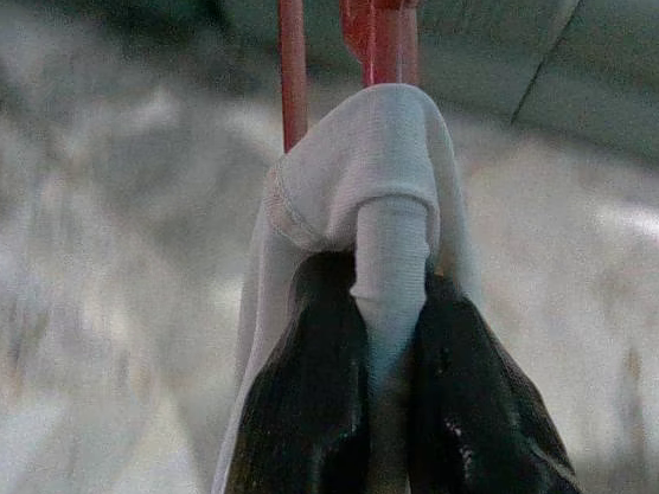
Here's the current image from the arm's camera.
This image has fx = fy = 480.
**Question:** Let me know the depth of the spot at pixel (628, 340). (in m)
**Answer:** approximately 0.860 m

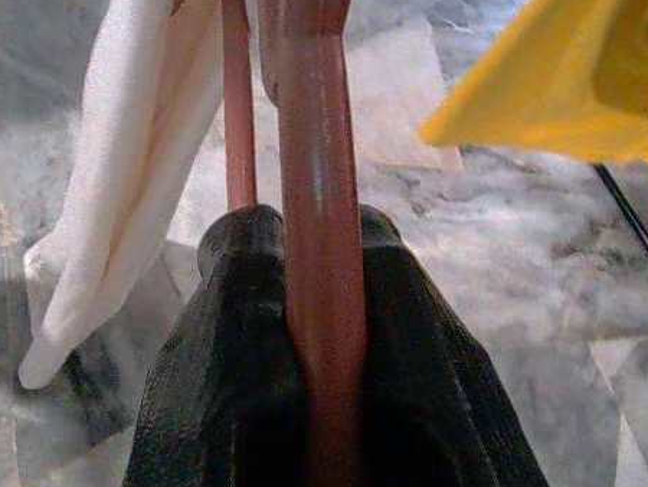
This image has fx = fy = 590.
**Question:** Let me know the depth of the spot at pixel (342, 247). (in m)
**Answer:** approximately 0.063 m

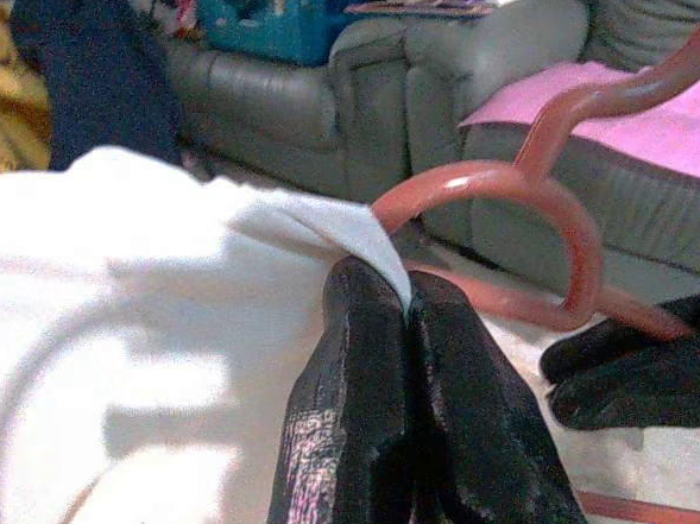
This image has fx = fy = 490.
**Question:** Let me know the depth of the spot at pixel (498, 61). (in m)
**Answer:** approximately 0.987 m

